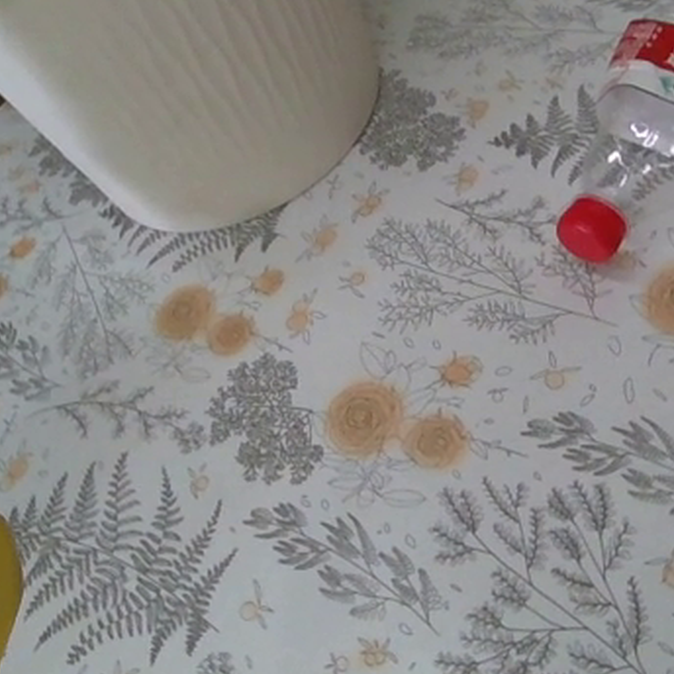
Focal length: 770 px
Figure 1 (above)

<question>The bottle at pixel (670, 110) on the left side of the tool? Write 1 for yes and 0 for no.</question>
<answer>0</answer>
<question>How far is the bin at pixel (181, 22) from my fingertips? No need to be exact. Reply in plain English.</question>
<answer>Around 34 cm to the bin at pixel (181, 22).</answer>
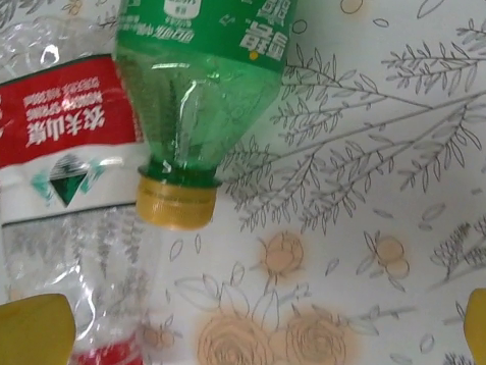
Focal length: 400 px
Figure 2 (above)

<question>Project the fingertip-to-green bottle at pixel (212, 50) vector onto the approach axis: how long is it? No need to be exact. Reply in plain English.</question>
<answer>About 5 cm.</answer>
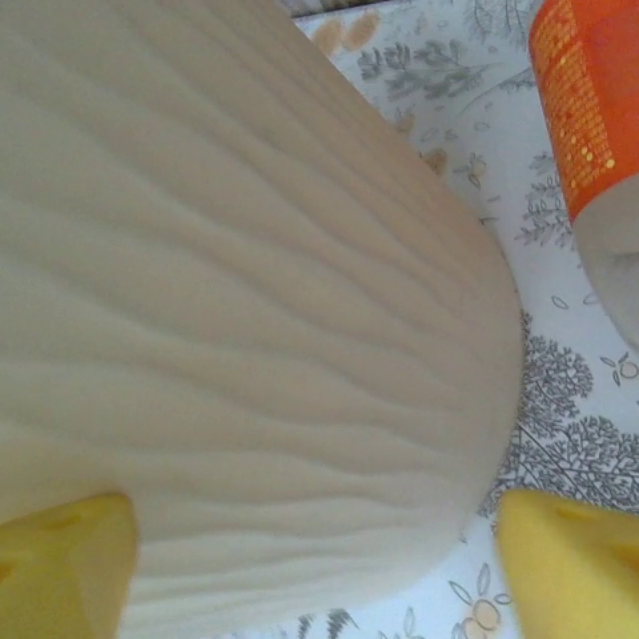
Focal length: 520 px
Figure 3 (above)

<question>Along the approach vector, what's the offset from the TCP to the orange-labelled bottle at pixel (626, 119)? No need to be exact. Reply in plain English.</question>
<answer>7 cm.</answer>
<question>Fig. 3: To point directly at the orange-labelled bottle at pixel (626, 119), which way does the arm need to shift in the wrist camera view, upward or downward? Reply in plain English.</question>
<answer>Needs to go up.</answer>
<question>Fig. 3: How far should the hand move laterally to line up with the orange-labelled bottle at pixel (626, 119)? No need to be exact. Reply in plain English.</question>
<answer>Roughly 8 cm right.</answer>
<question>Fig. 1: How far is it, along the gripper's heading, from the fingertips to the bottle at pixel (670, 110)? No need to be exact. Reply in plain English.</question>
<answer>Approximately 32 cm.</answer>
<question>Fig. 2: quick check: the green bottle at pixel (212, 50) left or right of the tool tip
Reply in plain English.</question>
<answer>Left!</answer>
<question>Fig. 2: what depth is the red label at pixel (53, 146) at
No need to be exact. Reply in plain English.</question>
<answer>17 cm or so.</answer>
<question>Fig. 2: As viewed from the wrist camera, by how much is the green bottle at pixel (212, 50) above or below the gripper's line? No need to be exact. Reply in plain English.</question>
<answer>It's 5 cm up.</answer>
